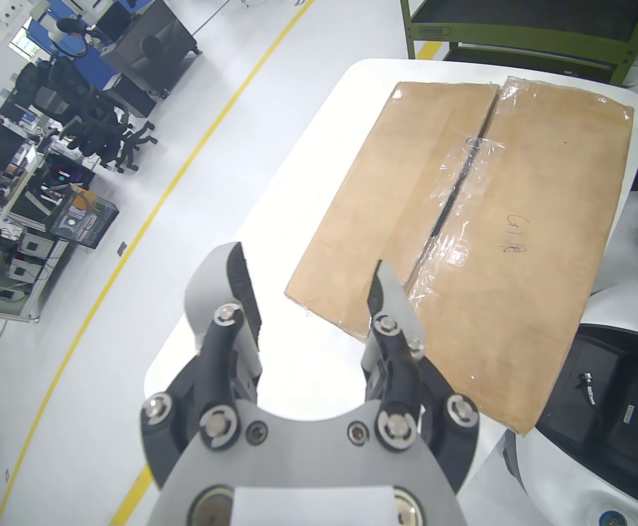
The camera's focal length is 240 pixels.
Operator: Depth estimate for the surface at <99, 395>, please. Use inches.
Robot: about 64.7 in
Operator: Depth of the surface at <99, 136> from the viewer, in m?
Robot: about 2.330 m
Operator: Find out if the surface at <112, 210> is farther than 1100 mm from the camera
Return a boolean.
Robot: true
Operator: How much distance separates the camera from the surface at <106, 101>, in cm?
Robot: about 229.6 cm
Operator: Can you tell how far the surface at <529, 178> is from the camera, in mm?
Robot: about 200 mm
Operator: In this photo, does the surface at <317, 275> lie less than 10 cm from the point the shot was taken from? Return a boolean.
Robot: false
